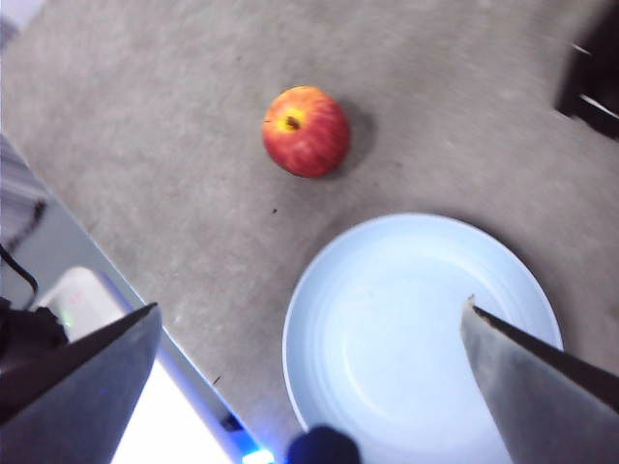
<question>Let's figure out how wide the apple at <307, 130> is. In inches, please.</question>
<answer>2.9in.</answer>
